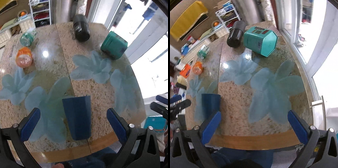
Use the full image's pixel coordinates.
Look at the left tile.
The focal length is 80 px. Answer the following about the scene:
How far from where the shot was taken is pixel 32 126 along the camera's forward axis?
0.243ft

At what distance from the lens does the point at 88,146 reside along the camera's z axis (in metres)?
0.207

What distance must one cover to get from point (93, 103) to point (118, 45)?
23.7 centimetres

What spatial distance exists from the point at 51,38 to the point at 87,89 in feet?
0.925

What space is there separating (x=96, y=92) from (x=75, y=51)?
18.0 centimetres

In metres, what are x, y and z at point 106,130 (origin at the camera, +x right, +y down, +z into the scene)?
(0.083, 0.162, 0.237)

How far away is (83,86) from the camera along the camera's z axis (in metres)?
0.265

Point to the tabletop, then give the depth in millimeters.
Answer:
[102, 90], 277 millimeters

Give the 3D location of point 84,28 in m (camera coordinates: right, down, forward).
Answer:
(0.009, -0.237, 0.279)

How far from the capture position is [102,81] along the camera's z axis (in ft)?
0.946

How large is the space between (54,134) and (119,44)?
38.6 cm

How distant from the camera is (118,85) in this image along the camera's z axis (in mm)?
300

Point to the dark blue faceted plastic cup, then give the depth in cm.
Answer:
(77, 117), 17.4 cm

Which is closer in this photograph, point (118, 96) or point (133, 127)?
point (133, 127)

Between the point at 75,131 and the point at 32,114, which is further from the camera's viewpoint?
the point at 75,131

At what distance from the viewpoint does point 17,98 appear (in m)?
0.199

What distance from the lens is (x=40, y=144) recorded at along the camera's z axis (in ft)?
0.567

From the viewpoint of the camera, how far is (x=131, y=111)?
28.2 cm

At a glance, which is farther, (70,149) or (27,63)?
(27,63)
